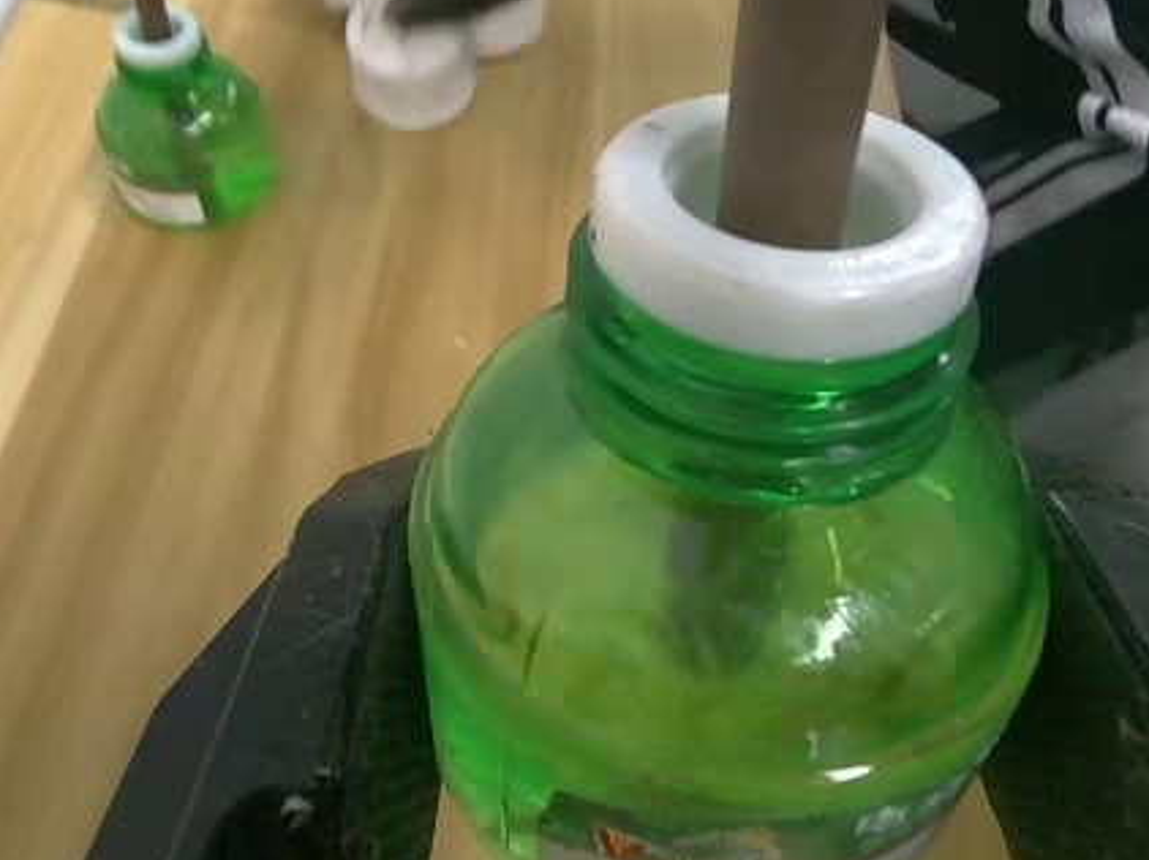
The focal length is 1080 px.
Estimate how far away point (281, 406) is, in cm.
26.5
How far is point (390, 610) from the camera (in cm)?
7.1
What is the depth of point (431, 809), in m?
0.078
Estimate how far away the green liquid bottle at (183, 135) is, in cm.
28.3
